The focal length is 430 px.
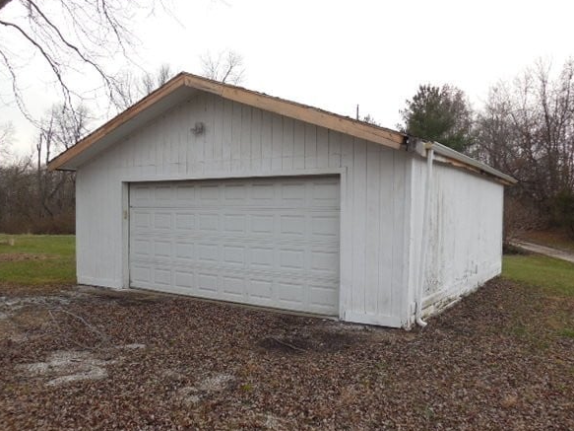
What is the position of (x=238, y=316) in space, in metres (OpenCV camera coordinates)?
(-0.69, 1.45, 6.21)

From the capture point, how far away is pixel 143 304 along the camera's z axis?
6.99m

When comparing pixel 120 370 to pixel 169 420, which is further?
pixel 120 370

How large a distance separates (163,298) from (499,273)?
27.4 feet

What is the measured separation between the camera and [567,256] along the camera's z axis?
18.7m

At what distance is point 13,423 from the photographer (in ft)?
9.94

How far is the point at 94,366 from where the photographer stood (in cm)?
421

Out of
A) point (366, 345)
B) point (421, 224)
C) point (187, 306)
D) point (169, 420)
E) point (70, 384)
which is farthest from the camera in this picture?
point (187, 306)

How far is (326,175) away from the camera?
240 inches

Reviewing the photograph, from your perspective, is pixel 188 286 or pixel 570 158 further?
pixel 570 158

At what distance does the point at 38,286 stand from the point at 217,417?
22.9 ft

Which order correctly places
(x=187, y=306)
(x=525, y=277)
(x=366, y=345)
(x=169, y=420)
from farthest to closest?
(x=525, y=277)
(x=187, y=306)
(x=366, y=345)
(x=169, y=420)

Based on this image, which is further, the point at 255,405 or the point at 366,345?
the point at 366,345

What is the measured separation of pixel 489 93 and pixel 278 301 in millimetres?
32366

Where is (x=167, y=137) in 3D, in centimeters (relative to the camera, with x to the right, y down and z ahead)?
(-209, -136, 764)

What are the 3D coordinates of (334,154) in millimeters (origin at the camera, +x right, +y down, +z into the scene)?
(655, -845, 5977)

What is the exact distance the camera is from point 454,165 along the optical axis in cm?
683

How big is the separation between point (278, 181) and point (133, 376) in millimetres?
3550

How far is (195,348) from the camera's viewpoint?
4.75 m

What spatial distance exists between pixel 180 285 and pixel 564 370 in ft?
19.0

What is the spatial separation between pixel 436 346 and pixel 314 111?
127 inches

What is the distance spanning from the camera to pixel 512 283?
965cm

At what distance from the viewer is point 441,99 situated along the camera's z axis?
25.7 metres
